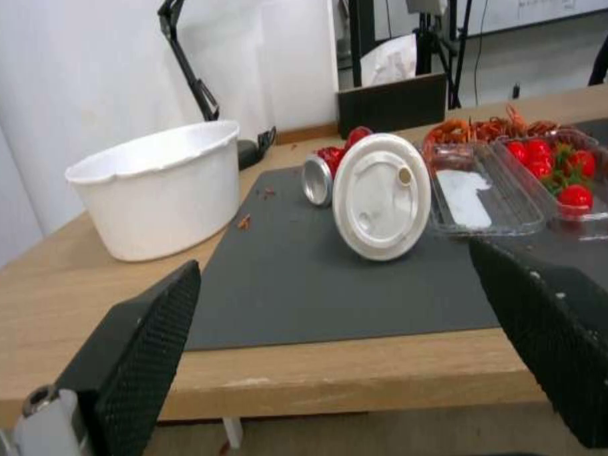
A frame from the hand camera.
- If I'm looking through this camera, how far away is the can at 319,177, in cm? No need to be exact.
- 43 centimeters
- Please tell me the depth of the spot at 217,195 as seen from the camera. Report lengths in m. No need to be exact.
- 0.42 meters
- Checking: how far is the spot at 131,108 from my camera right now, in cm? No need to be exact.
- 86 centimeters
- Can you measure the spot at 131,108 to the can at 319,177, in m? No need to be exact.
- 0.67 meters
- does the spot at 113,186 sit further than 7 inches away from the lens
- yep
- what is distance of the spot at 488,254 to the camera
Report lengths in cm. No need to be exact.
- 11 centimeters
